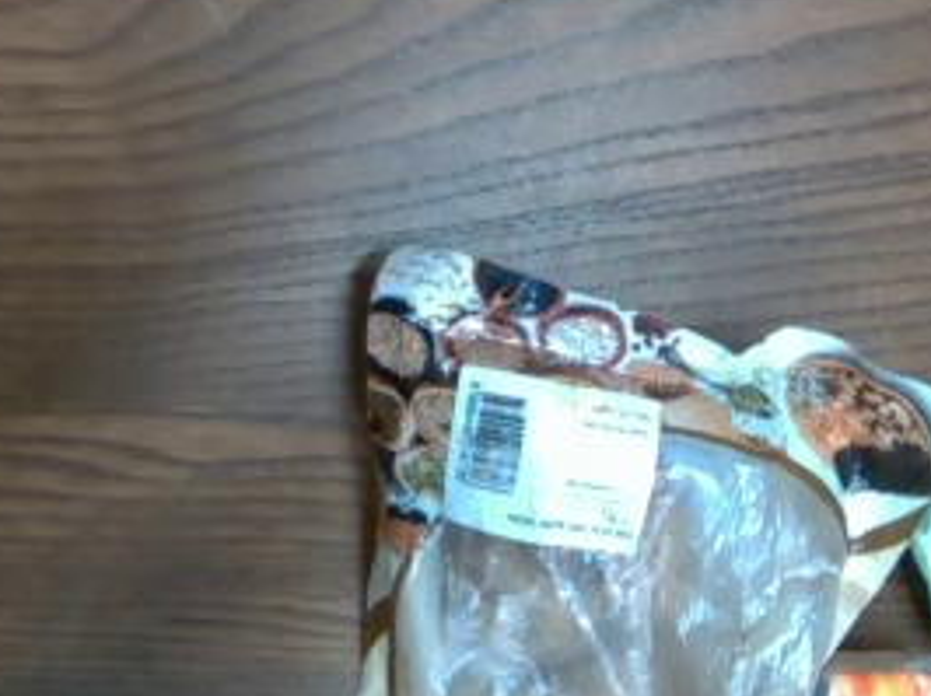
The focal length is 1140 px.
To grasp the white barcode label near <554, 445>, the gripper must open about 4.8 cm.
Measured from the camera, the white barcode label near <554, 445> is 27.0 cm away.
The snack bag near <642, 480> is at a depth of 27.0 cm.
